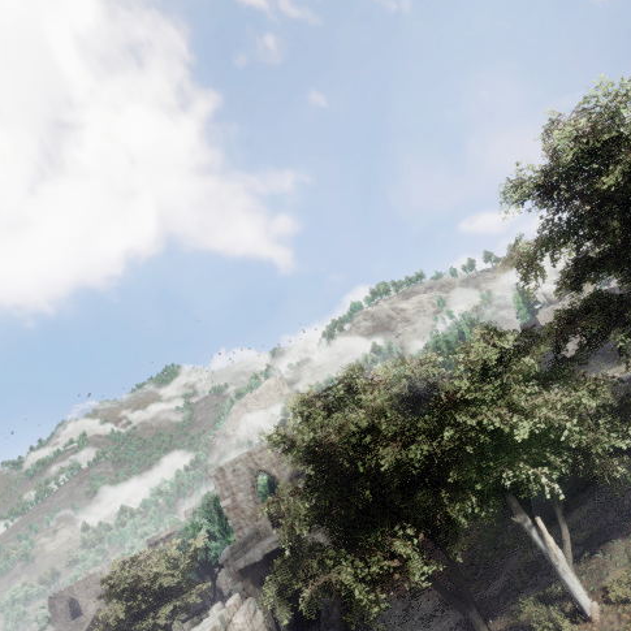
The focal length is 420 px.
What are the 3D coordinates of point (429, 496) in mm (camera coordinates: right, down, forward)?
(3291, 5202, 11275)

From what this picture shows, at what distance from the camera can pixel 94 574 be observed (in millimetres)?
58198

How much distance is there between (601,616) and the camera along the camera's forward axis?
990cm

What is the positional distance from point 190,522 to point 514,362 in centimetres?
3448

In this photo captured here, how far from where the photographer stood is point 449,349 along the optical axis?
52983 mm

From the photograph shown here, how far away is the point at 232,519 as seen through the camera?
26074 millimetres

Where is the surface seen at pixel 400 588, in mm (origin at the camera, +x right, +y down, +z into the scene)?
(4597, 14775, 21093)

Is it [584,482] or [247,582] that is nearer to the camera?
[584,482]

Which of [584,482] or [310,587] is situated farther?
[584,482]

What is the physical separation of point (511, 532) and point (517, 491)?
10.0 meters

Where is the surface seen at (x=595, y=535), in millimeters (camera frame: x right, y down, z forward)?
(9747, 7700, 13194)

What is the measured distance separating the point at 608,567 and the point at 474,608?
449 centimetres

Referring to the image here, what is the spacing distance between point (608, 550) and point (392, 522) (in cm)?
702

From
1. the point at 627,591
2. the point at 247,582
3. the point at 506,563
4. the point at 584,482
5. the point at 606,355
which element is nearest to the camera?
the point at 627,591

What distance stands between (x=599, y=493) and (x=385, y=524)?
10834 millimetres

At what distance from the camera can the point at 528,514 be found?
38.9ft

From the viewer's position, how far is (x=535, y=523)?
1180 centimetres

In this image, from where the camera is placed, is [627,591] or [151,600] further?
[151,600]

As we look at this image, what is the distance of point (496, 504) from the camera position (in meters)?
11.4

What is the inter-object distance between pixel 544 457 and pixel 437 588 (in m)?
6.30

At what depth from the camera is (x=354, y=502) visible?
1338cm

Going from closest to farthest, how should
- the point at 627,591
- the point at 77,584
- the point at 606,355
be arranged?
1. the point at 627,591
2. the point at 606,355
3. the point at 77,584

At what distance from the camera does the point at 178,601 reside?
2449 cm
